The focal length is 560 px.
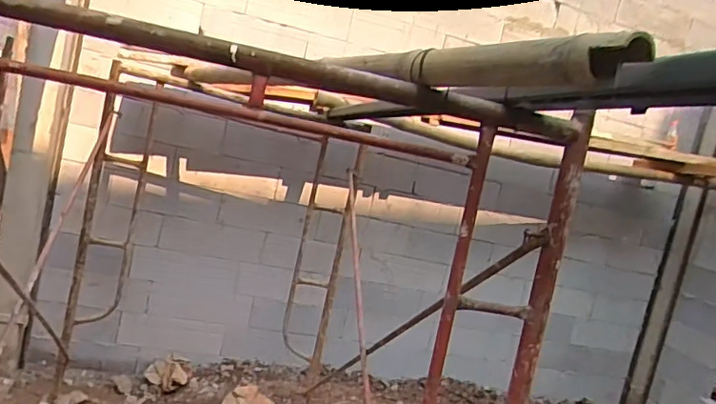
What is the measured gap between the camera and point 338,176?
290.6 centimetres

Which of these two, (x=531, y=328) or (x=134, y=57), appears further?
(x=134, y=57)

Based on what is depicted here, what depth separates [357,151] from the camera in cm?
286.3

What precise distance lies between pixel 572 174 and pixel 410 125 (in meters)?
1.930

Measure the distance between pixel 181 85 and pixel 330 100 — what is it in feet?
2.386

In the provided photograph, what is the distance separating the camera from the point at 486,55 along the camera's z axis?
81.1cm

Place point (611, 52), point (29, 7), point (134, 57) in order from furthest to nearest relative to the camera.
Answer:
point (134, 57), point (29, 7), point (611, 52)

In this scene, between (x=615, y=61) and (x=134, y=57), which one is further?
(x=134, y=57)

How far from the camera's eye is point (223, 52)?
90.1cm

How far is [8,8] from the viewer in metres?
0.841

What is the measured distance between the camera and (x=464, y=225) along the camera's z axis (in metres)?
1.030

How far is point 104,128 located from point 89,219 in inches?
17.48

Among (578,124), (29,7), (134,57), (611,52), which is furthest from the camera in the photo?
(134,57)

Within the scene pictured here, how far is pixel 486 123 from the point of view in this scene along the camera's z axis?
3.306 feet

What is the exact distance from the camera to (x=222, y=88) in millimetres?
2604

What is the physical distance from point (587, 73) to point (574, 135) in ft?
1.256

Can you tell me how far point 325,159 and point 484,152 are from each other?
6.311 ft

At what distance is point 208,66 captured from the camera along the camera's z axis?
2.538 meters

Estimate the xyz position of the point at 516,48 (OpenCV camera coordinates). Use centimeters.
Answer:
(21.5, -20.9, 75.4)

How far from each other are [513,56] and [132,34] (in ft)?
1.929

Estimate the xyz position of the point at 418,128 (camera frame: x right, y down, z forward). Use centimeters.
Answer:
(32.1, -39.2, 294.8)

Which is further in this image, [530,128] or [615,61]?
[530,128]

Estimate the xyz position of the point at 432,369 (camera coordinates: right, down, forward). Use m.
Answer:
(0.145, 0.323, 1.073)
